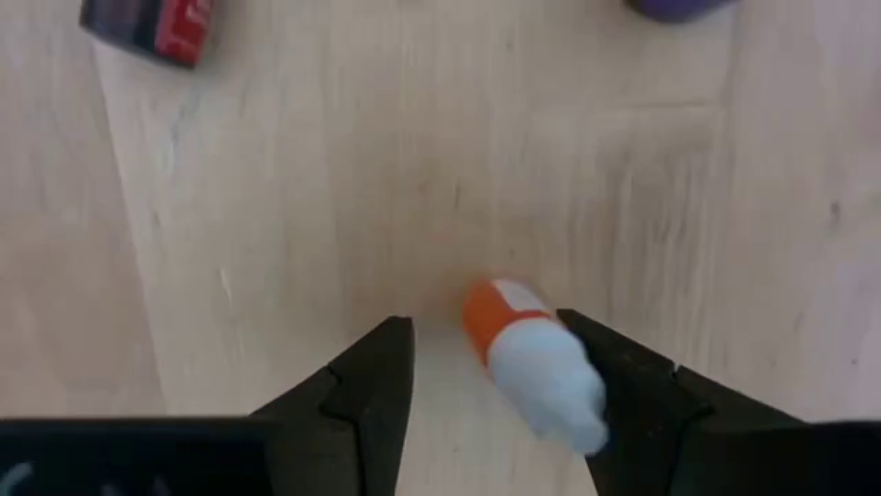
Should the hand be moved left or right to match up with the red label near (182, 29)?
left

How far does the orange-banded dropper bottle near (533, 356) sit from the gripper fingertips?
roughly 0.033 m

